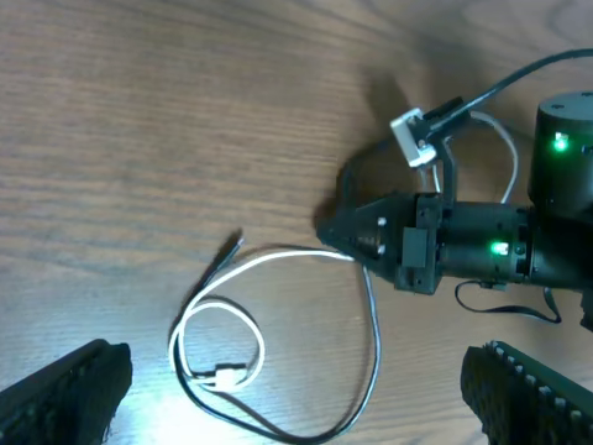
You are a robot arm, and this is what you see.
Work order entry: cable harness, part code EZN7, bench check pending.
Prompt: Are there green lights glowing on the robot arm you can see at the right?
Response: Yes, green lights are glowing on that arm.

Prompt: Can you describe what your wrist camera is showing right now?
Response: I see a brown wood-grain surface with black and white cables looped across it. On the right, a black robot arm with glowing green lights reaches in, with its gripper down by the cables. Two dark gripper fingers show at the lower left and lower right edges of the view.

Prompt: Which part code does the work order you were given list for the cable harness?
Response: The work order lists part code EZN7 for the cable harness.

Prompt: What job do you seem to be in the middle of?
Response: Handling or arranging cables.

Prompt: the depth at the spot at pixel x=456, y=408? Answer in cm. Return JSON.
Response: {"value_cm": 41.3}

